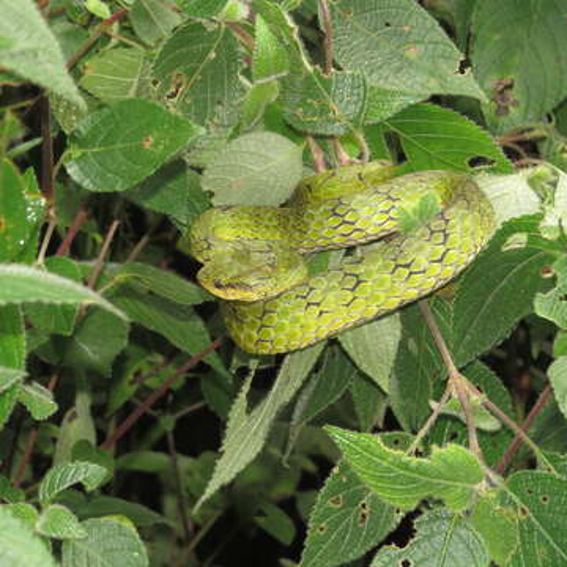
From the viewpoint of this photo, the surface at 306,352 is 104.9 cm away.
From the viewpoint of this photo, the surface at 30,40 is 73.7 cm away.
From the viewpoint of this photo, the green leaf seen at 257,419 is 104.2 cm away.
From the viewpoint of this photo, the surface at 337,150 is 106.4 cm away.
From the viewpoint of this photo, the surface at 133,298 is 122.3 cm away.
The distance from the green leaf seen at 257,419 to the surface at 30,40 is 37.8 cm.
